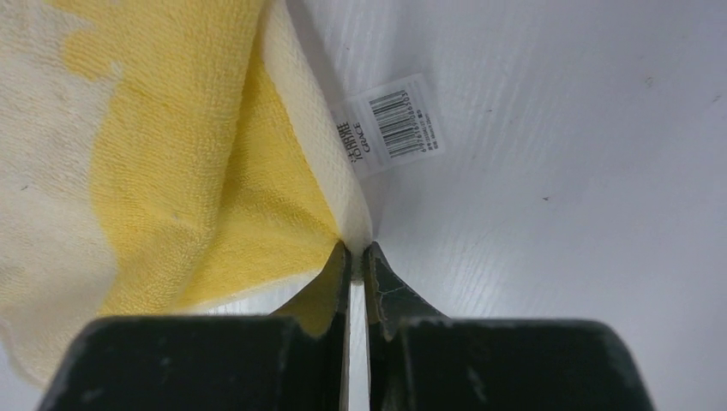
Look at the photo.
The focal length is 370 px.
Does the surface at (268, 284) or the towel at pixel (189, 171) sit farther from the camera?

surface at (268, 284)

